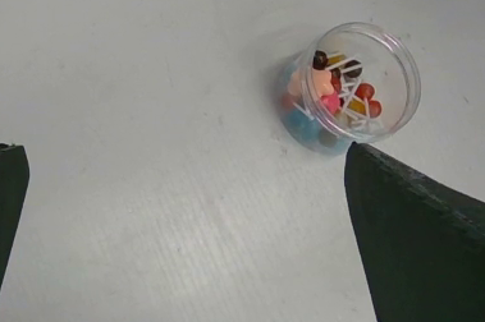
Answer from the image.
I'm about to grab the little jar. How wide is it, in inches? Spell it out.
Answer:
Four inches.
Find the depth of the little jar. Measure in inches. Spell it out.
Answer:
Sixteen inches.
